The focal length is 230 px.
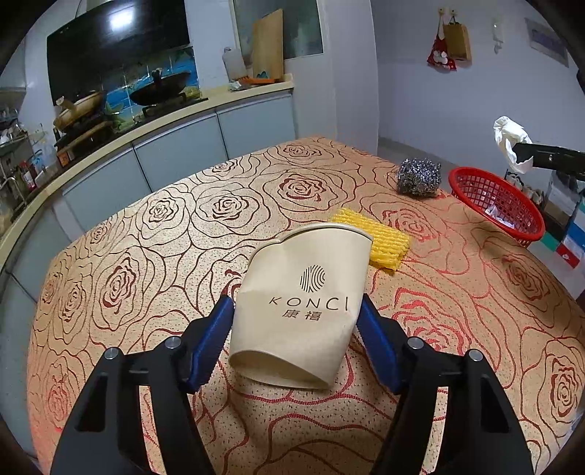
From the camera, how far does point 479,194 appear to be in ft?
1.111

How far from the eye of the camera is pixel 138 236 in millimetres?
260

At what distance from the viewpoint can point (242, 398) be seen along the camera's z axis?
0.382 ft

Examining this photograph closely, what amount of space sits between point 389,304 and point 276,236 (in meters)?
0.125

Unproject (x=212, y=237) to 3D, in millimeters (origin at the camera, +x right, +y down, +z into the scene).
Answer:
(-87, -6, 236)

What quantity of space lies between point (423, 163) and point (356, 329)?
21.4 cm

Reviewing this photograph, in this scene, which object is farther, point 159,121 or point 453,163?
point 453,163

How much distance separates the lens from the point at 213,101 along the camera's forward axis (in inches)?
29.13

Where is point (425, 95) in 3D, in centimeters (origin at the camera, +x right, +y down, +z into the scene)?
(119.9, -132.0, 143.4)

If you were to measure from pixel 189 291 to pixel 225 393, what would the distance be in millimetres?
99

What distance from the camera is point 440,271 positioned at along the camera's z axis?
168 mm

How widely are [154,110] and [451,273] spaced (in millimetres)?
1245

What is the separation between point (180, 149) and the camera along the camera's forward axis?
766mm

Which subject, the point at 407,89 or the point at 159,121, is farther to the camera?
the point at 407,89

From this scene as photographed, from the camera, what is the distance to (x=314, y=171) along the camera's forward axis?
32.1 cm

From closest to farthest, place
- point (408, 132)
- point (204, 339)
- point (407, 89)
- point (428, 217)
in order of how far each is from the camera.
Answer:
1. point (204, 339)
2. point (428, 217)
3. point (407, 89)
4. point (408, 132)

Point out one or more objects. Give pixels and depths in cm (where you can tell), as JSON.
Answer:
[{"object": "yellow foam net", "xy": [384, 238]}, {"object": "beige paper cup", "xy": [303, 292], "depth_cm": 10.7}, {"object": "steel wool ball", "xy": [418, 177], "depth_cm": 22.7}, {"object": "tissue", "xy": [508, 139]}, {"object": "basket", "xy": [490, 197]}]

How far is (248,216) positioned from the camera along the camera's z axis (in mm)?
256
